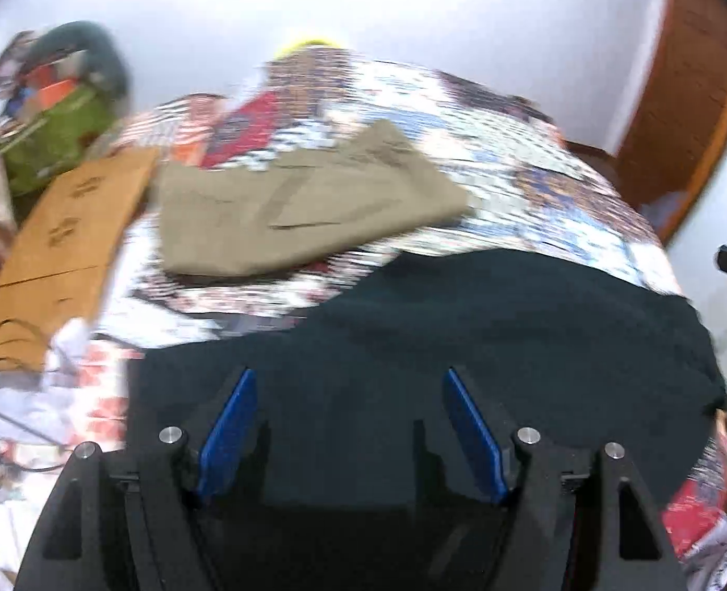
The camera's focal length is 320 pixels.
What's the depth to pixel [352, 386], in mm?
I'd estimate 165 mm.
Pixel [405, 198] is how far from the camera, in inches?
Close to 11.6 in.
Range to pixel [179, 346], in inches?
Maybe 7.8 in.
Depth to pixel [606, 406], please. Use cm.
15.8 cm from the camera.
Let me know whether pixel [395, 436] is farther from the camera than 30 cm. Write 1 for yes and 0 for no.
0
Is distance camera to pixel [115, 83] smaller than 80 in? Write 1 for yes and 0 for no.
1
